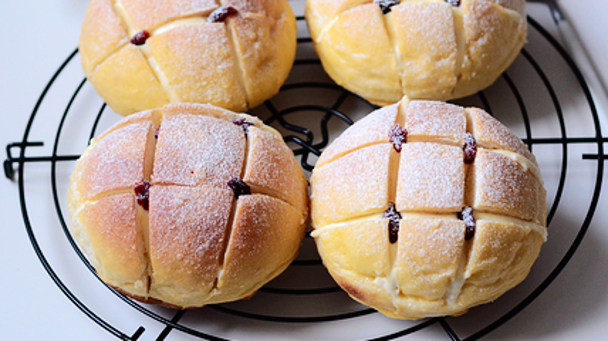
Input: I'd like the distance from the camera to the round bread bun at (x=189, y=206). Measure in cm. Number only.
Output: 46.3
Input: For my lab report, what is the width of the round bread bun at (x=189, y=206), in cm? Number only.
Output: 9.7
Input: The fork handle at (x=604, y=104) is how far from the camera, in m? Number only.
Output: 0.535
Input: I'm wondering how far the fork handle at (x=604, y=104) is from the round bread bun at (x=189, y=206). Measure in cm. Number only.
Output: 20.7
